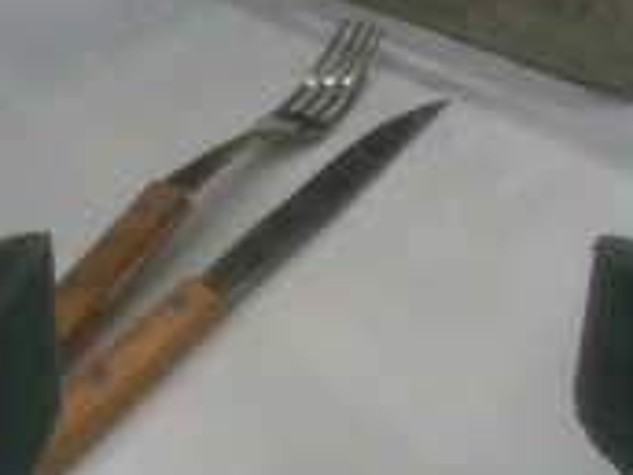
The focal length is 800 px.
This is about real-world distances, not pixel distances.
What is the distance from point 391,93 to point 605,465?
144 mm

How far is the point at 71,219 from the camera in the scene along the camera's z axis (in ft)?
0.808

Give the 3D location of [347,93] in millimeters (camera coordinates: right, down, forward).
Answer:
(10, -49, 273)

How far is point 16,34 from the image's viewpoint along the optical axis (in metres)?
0.337

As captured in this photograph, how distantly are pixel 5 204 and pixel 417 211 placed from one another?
5.22 inches

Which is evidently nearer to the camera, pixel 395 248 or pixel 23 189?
pixel 395 248

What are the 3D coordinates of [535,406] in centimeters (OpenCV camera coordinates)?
(4.8, 3.8, 18.3)

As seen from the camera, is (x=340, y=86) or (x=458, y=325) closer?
(x=458, y=325)

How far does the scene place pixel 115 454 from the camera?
0.184 metres

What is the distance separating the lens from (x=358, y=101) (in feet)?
0.895

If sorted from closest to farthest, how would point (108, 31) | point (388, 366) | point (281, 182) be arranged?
point (388, 366)
point (281, 182)
point (108, 31)

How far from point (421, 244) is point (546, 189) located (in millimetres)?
40

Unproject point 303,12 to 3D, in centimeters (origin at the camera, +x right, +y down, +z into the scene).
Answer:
(-0.6, -9.0, 31.9)

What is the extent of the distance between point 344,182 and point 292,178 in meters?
0.017

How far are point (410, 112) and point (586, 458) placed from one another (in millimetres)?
128

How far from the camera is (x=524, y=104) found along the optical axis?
261 millimetres

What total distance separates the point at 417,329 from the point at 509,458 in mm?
40

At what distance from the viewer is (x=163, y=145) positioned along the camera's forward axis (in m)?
0.268

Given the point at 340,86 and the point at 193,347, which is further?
the point at 340,86

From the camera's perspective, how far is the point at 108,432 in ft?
0.619

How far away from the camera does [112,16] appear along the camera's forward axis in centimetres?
33.8

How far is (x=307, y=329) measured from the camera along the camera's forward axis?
205mm

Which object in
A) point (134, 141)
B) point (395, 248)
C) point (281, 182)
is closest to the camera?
point (395, 248)
